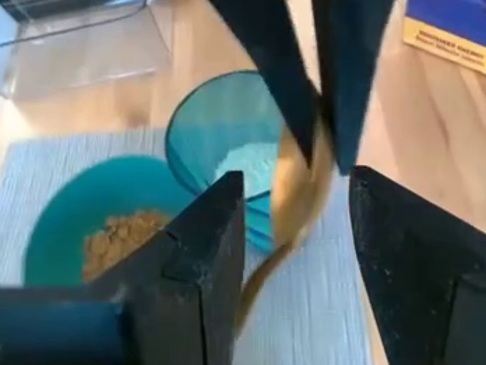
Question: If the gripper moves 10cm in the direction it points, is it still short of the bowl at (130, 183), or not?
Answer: yes

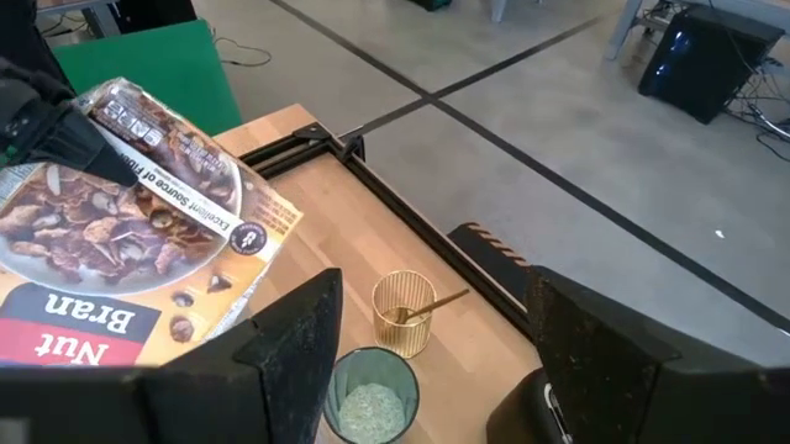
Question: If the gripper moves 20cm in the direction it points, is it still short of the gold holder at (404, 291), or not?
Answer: yes

